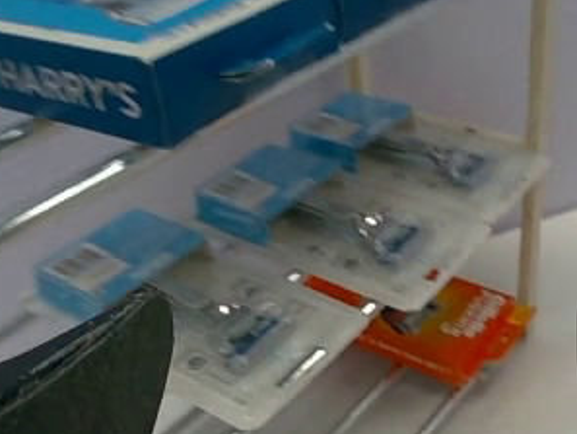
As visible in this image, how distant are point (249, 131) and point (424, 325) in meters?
0.224

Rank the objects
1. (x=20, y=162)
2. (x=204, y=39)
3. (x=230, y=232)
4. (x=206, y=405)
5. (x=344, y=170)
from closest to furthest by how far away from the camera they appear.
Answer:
(x=204, y=39) → (x=206, y=405) → (x=230, y=232) → (x=344, y=170) → (x=20, y=162)

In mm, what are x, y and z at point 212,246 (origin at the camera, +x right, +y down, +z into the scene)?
(-48, 19, 508)

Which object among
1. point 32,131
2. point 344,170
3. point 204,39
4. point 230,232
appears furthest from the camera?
point 344,170

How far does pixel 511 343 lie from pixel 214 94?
15.88 inches

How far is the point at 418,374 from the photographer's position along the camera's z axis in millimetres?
654

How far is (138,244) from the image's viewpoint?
0.488 metres

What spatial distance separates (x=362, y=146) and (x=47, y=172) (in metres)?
0.253

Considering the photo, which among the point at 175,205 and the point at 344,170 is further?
the point at 175,205

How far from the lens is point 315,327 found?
431mm

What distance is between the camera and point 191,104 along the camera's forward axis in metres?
0.279

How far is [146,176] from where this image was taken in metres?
0.664

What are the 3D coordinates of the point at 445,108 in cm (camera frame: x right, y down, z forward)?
(15.0, -10.4, 71.6)

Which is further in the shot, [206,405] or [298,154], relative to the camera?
[298,154]

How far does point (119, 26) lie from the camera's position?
0.298 m

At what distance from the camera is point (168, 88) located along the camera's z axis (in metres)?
0.270

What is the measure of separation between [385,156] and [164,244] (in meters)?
0.187

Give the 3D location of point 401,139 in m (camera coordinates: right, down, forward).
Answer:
(0.087, -0.060, 0.586)

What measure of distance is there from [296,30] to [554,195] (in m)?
0.576

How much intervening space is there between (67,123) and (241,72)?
6.9cm

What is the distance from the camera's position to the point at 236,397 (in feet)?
1.292

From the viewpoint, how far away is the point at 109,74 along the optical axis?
27.5 cm
